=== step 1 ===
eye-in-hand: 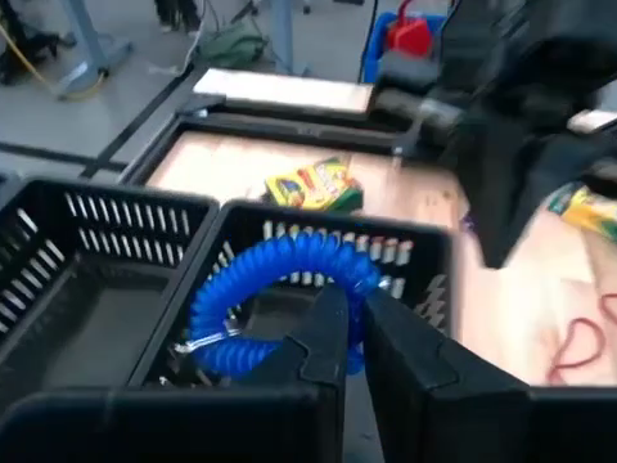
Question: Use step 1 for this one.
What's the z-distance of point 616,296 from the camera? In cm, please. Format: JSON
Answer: {"value_cm": 40.5}

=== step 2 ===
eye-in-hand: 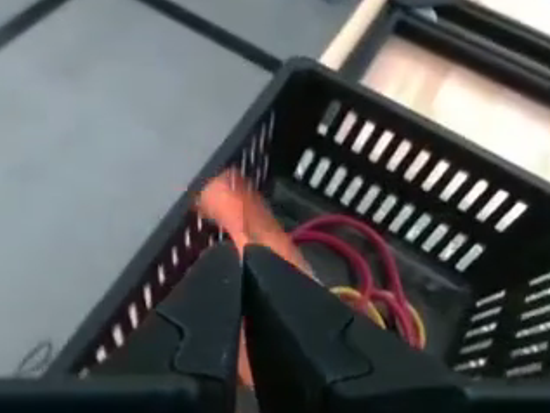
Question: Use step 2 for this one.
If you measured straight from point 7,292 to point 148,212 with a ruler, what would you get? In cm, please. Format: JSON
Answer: {"value_cm": 36.8}

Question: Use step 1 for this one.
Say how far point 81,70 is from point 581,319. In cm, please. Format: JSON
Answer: {"value_cm": 275.2}

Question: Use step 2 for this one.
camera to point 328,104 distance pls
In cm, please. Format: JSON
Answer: {"value_cm": 20.2}

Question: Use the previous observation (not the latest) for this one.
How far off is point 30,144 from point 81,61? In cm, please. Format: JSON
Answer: {"value_cm": 82.9}

